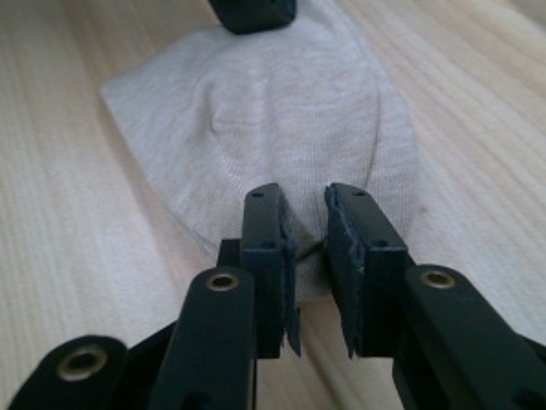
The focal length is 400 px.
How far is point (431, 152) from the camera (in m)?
0.127
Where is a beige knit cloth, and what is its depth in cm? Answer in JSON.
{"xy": [248, 112], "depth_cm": 11.1}
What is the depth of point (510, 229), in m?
0.115
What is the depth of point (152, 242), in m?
0.122
